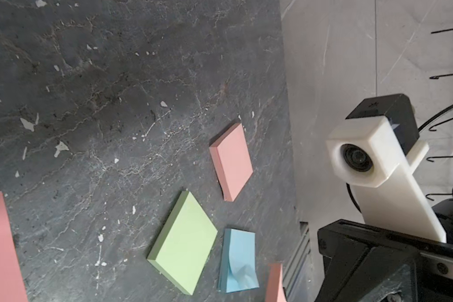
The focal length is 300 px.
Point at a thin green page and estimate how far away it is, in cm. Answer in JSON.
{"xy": [180, 252], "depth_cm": 30.5}
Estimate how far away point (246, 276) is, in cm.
41.5
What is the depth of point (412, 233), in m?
0.164
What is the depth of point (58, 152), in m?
0.201
